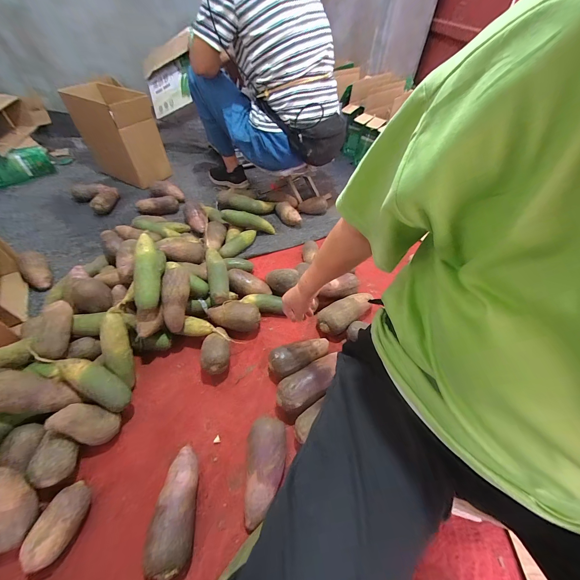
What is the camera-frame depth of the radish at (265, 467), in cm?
51.1
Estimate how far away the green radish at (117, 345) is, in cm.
60.5
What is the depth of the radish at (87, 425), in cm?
53.7
